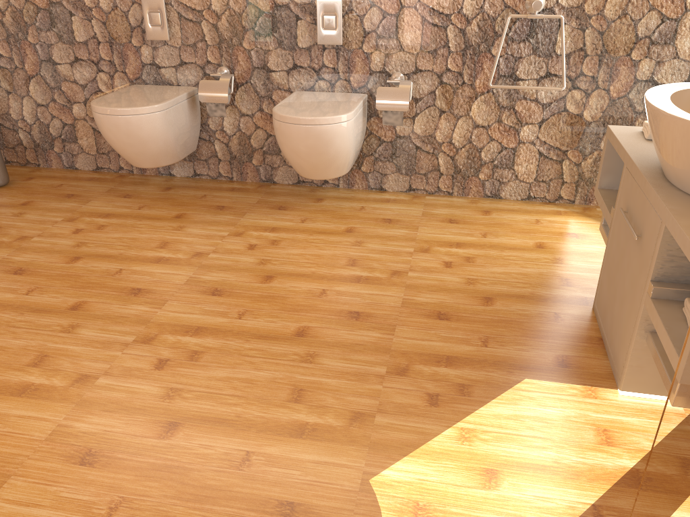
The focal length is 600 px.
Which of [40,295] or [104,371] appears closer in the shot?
[104,371]

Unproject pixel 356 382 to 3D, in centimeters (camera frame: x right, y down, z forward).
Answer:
(3, 37, 176)

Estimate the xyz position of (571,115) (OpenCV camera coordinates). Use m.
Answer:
(1.05, -0.66, 2.77)

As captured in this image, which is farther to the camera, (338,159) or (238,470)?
(338,159)

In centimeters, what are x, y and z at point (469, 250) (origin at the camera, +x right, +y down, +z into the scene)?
(53, -3, 253)

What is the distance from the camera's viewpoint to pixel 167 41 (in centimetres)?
299

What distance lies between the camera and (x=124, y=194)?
10.3 ft

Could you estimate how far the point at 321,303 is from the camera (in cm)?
215

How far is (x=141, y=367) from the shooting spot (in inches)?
71.8

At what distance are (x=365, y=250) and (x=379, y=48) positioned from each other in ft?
3.27

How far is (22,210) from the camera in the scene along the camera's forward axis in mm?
2937

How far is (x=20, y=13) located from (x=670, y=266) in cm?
322

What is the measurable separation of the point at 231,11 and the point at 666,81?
2012 mm

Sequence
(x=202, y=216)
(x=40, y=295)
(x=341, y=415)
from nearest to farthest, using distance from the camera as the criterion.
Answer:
1. (x=341, y=415)
2. (x=40, y=295)
3. (x=202, y=216)

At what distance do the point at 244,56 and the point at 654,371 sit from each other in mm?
2283

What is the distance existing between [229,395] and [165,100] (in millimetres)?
1637

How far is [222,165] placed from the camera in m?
3.24

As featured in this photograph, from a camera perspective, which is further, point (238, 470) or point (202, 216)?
point (202, 216)

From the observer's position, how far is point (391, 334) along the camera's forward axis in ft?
6.50

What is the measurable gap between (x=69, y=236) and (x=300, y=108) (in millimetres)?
1174

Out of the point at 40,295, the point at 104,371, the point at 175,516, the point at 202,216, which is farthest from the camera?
the point at 202,216

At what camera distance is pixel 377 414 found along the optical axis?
164 cm

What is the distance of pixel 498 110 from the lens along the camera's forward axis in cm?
282
